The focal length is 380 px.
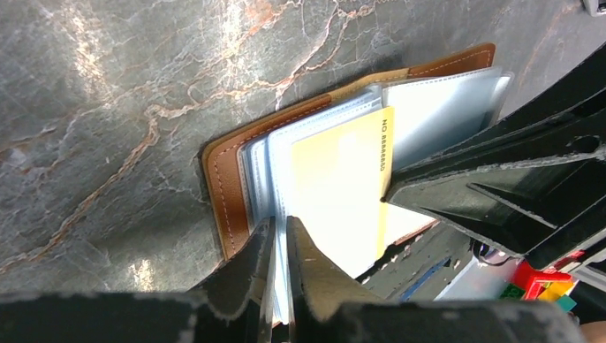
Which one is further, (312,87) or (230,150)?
(312,87)

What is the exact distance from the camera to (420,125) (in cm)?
18.0

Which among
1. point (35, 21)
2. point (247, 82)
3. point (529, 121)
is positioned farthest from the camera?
point (529, 121)

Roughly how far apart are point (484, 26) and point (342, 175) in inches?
6.07

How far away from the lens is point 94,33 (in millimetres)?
87

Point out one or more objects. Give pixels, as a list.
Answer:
- clear sleeve (451, 106)

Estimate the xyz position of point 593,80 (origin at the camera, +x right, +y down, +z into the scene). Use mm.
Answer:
(125, -39, 170)

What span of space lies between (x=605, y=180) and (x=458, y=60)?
0.089m

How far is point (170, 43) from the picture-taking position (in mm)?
102

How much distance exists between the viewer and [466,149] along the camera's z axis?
6.99 inches

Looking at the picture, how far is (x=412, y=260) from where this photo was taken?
0.307 meters

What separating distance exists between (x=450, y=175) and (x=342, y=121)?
0.195ft

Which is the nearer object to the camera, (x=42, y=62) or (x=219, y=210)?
(x=42, y=62)

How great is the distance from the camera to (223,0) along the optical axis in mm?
108

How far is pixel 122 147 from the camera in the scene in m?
0.102

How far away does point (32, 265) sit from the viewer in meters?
0.096

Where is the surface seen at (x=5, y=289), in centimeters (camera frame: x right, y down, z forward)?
(-7.7, 3.0, 9.3)

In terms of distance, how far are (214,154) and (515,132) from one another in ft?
0.441
